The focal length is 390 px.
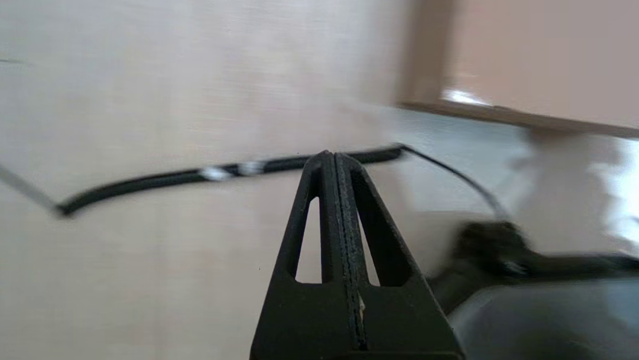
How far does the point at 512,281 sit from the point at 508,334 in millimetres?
59

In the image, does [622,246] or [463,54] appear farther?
[622,246]

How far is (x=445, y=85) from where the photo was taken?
48.1 centimetres

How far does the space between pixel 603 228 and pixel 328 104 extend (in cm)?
51.2

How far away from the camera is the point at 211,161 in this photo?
1.956 feet

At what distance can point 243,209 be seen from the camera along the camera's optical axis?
615 mm

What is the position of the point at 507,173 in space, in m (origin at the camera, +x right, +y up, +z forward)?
(0.304, 0.010, 0.645)

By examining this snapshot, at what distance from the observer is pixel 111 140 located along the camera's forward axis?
1.887 ft

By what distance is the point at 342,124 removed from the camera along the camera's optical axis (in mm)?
603

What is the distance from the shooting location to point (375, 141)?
2.012 ft

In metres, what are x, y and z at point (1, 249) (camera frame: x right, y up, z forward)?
(-0.508, -0.111, 0.590)

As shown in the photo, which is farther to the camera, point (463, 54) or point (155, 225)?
point (155, 225)

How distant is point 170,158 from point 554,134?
61.0 cm

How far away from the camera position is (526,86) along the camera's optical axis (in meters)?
0.469

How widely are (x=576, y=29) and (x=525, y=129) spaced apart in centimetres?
19.0

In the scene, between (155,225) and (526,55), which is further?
(155,225)

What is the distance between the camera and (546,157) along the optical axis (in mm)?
647

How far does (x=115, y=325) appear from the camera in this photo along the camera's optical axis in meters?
0.629

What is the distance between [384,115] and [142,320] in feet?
1.699

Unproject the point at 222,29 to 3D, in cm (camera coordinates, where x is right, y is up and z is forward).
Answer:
(-14.1, 21.8, 55.8)

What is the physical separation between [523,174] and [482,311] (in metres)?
0.316
